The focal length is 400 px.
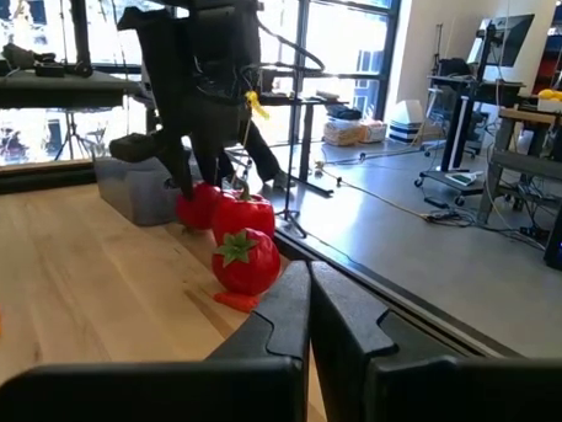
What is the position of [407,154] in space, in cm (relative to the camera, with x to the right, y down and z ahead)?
(157.4, -70.3, 496.0)

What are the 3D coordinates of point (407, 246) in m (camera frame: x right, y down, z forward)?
(0.814, 0.229, 2.565)

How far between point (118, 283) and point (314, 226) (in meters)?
2.418

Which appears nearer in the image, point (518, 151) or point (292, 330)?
point (292, 330)

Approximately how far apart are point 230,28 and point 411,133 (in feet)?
17.472

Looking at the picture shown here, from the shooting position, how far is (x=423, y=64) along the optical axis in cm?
529.7

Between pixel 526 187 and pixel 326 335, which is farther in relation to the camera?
pixel 526 187

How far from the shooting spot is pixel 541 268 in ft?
7.766

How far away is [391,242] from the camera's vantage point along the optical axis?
261.5cm

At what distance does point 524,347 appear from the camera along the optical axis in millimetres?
1685

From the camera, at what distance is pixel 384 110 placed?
540.8cm

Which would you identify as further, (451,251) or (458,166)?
(458,166)

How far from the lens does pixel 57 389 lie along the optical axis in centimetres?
3.4

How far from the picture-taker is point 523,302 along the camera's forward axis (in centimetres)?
202.7

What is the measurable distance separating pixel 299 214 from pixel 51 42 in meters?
1.890

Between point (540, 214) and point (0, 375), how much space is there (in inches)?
135.35

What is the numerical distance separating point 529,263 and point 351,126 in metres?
2.973

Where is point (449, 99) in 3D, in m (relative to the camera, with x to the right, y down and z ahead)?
(2.008, -1.335, 4.746)

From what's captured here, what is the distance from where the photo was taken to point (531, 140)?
291.5cm

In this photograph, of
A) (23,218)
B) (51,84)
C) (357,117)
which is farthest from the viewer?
(357,117)

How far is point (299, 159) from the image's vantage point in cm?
371.0

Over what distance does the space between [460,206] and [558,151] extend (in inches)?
31.64

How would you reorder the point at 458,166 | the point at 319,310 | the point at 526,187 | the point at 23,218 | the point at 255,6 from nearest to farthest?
the point at 319,310 < the point at 255,6 < the point at 23,218 < the point at 526,187 < the point at 458,166
